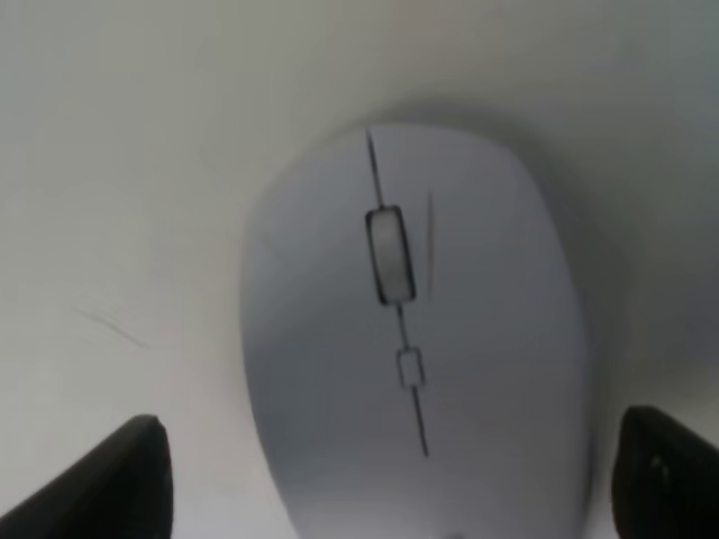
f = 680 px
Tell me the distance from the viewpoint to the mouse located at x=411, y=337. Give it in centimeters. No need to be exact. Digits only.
12

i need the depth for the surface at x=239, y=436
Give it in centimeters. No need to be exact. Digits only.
15

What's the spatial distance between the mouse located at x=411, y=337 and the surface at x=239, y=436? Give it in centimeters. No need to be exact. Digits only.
5

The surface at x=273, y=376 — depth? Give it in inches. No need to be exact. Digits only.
5

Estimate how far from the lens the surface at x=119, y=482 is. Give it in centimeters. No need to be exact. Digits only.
10

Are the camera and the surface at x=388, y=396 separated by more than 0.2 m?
no

